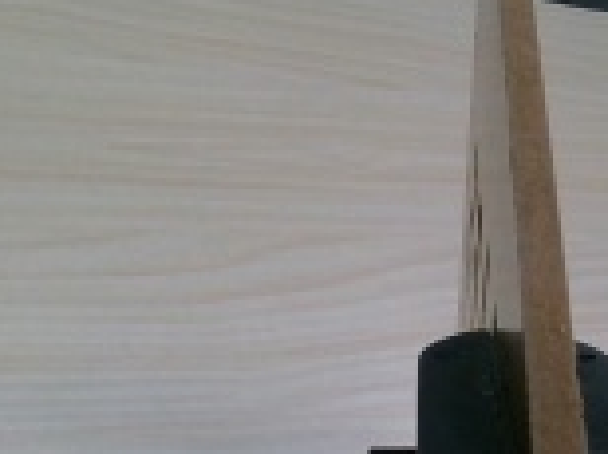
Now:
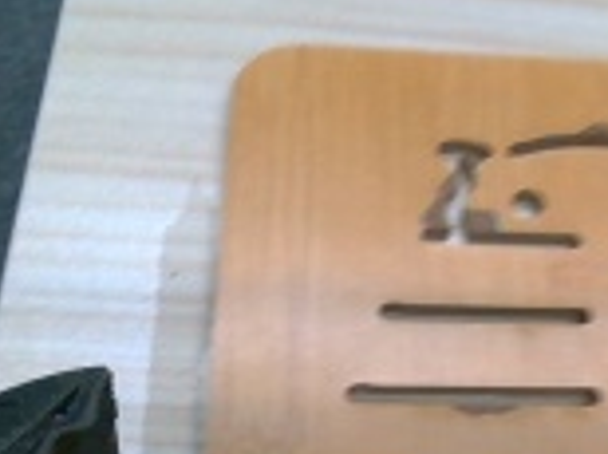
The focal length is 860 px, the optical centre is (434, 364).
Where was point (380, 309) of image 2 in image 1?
out of view
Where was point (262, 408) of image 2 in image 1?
out of view
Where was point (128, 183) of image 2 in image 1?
out of view
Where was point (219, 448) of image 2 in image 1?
out of view
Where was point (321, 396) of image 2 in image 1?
out of view
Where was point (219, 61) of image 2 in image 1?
out of view
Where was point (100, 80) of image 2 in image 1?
out of view
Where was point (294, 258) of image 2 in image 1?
out of view
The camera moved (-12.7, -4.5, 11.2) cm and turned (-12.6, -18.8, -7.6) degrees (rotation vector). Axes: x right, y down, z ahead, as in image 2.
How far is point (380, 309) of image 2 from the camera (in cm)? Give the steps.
Same point in image 1: out of view, so can't triangulate
Depth ≈ 15.1 cm
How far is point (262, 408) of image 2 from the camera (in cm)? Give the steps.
Same point in image 1: out of view, so can't triangulate
Depth ≈ 14.1 cm
